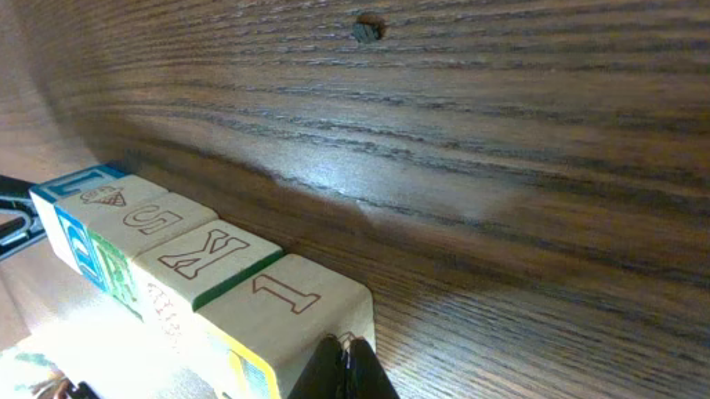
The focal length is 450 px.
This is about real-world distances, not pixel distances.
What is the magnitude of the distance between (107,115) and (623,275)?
17.6 cm

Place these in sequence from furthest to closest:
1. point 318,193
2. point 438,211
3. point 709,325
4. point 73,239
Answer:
point 73,239 > point 318,193 > point 438,211 > point 709,325

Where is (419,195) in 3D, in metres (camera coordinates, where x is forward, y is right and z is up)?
(0.086, 0.012, 0.001)

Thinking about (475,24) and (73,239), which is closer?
(475,24)

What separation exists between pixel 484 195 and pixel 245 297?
5.9 centimetres

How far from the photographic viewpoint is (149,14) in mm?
124

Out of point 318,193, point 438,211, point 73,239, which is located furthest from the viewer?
point 73,239

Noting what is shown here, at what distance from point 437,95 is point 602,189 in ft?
0.095

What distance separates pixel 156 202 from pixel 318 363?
0.316 feet

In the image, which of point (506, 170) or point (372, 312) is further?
point (372, 312)

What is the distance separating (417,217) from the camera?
0.089 metres

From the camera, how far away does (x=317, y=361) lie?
0.079 meters

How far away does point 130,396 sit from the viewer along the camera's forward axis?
1.182ft

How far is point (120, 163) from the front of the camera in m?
0.180

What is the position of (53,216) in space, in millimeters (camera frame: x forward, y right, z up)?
(159, -110, -6)

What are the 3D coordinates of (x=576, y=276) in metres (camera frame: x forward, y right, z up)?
(0.072, 0.035, -0.012)

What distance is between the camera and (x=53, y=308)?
0.460m

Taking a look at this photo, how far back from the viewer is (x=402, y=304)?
10.1 cm

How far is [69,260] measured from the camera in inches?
6.60

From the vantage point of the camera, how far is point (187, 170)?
0.144 meters

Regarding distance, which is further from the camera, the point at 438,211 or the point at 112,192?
the point at 112,192
